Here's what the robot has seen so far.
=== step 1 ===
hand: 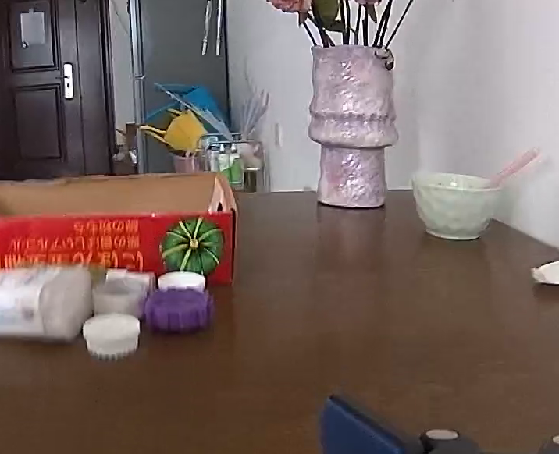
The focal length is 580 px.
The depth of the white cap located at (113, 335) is 37.9 centimeters.
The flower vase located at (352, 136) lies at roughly 81.1 centimeters from the camera.
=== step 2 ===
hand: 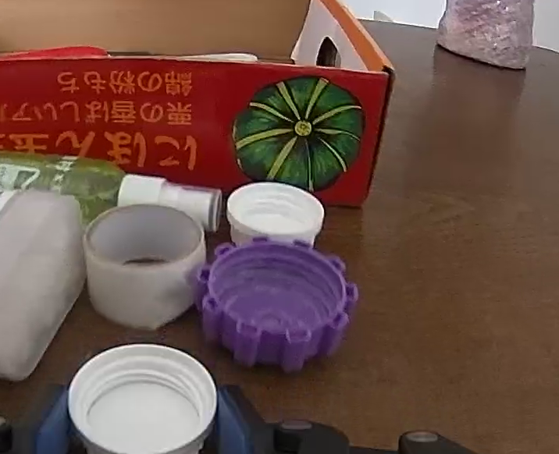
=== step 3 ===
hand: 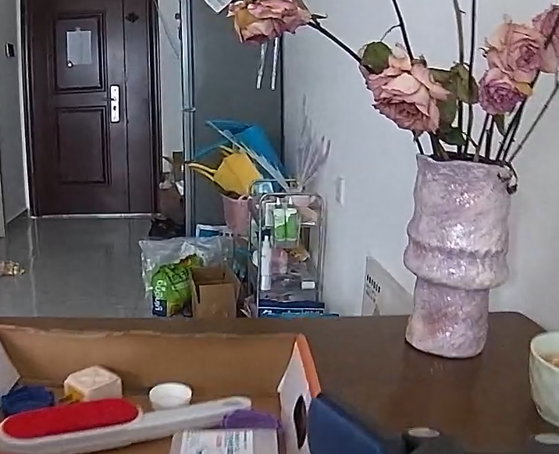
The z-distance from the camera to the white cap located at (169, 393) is 52.5 centimeters.
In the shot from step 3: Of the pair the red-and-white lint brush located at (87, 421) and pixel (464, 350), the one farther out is pixel (464, 350).
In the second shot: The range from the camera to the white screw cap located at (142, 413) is 13.2 centimeters.
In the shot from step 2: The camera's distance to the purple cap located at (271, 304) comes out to 18.6 centimeters.
